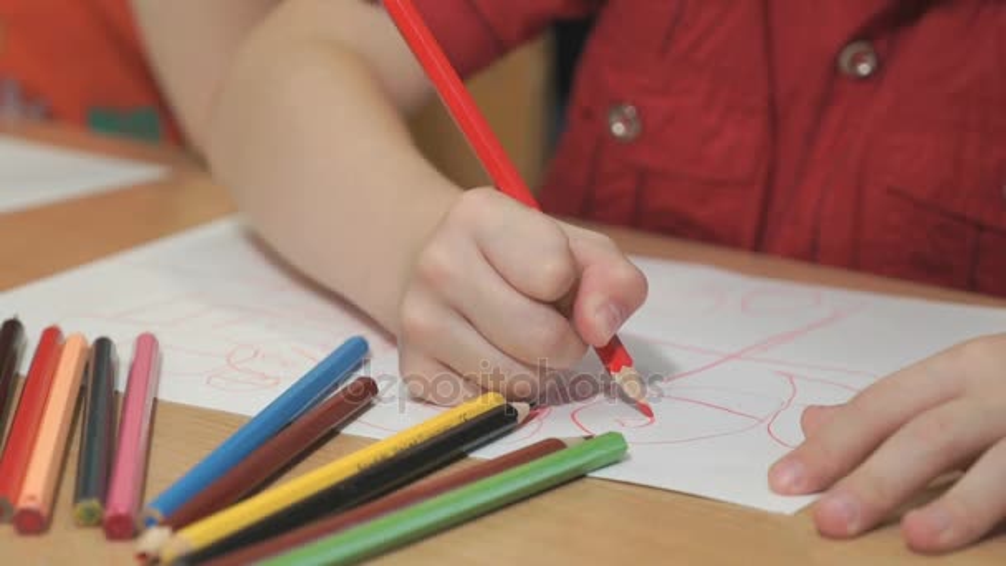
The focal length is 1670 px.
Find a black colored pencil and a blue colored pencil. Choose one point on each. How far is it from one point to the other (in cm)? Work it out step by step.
Black colored pencil: at (96, 434), depth ≈ 43.3 cm
Blue colored pencil: at (262, 427), depth ≈ 44.0 cm
Gap in the image plane ≈ 4.2 cm
Depth gap = 44.0 - 43.3 = 0.7 cm
Distance = sqrt(gap in the image plane^2 + depth gap^2) = sqrt(4.2^2 + 0.7^2) = 4.3 cm
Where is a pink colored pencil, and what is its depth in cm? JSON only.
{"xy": [133, 442], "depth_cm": 43.3}
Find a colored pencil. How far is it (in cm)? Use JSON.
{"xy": [265, 460], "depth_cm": 42.3}
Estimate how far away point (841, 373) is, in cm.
50.6
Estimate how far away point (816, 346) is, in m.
0.530
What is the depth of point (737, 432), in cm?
46.2
